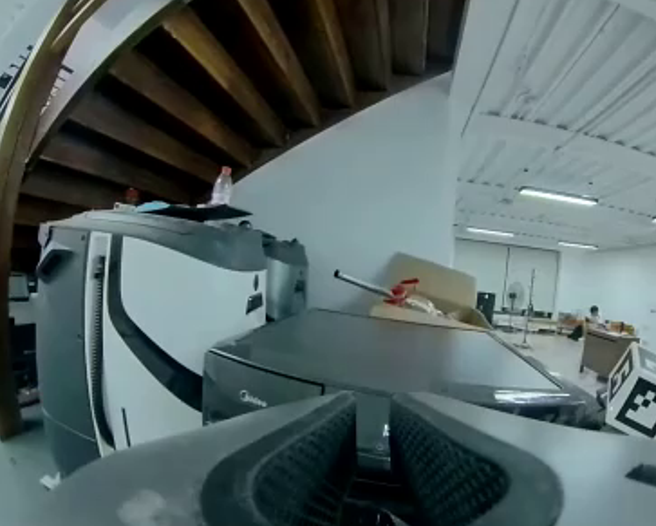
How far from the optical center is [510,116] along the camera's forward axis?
1978 millimetres

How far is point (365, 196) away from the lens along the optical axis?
1747 millimetres

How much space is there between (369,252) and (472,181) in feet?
8.962

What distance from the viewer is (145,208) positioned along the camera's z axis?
76.4cm

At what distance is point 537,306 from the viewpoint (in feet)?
13.766

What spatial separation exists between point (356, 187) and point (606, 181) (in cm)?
333.2

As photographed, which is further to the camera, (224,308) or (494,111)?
(494,111)

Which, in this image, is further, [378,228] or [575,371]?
[575,371]

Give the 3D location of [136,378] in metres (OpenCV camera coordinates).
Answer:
(-0.461, 0.272, 0.566)

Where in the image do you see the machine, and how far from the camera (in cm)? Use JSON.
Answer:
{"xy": [378, 353], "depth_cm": 48.8}

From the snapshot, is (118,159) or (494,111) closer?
(118,159)

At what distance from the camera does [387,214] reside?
5.675ft

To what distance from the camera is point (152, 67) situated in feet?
3.002

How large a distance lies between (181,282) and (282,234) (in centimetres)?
127.6

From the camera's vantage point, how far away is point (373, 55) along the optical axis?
4.291 feet

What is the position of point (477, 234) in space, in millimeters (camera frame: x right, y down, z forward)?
(2591, -508, 4278)

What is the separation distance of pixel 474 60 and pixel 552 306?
4868mm

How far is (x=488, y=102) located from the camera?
1.898m
